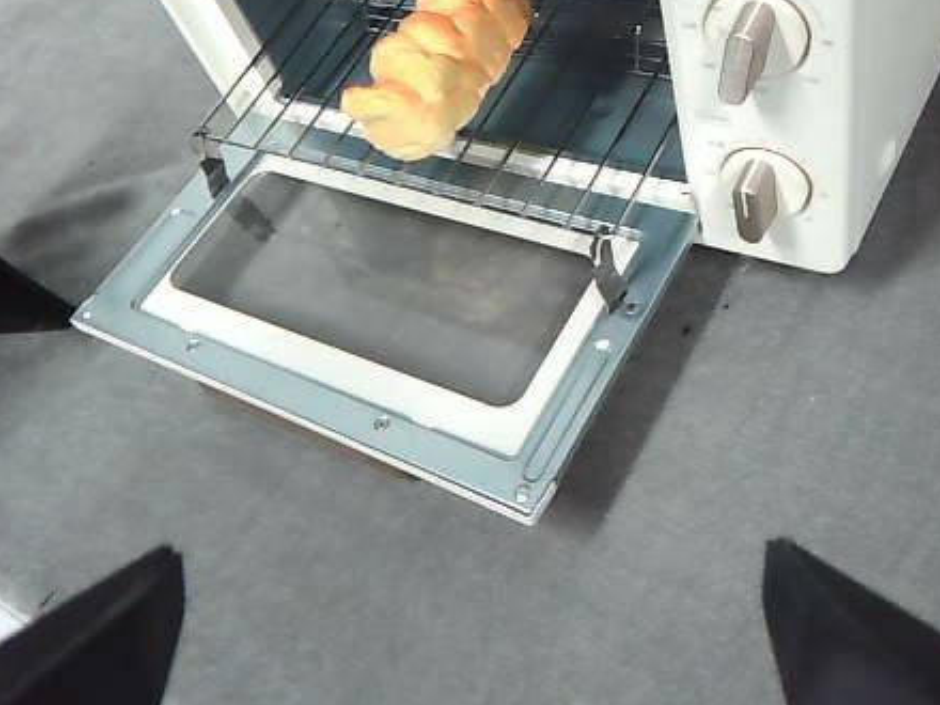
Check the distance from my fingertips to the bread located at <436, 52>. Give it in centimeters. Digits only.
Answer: 34.2
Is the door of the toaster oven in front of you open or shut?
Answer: The toaster oven door is open.
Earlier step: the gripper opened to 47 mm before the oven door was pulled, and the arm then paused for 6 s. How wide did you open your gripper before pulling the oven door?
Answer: 47 mm
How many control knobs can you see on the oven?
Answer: You can see two control knobs.
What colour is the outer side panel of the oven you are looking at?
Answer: The oven's outer side panel is white.
